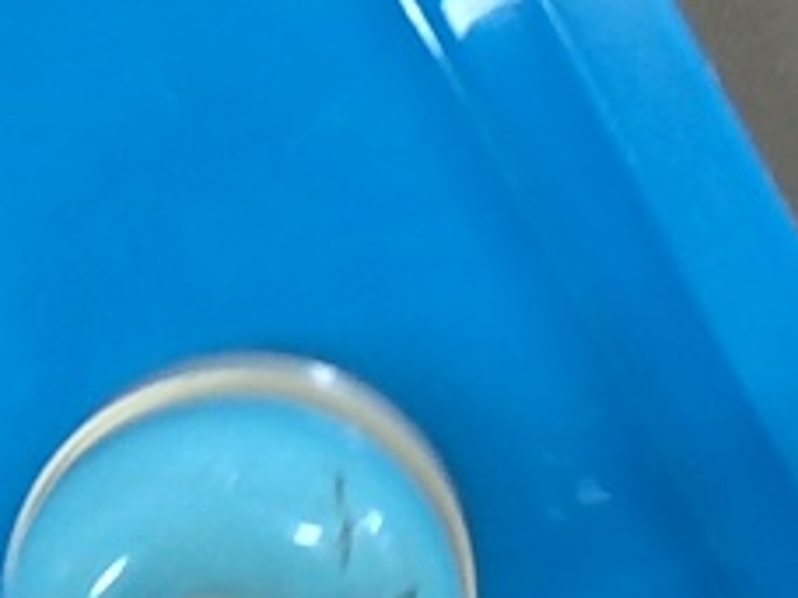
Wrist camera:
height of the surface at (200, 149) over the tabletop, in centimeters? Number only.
0.0

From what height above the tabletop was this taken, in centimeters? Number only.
19.3

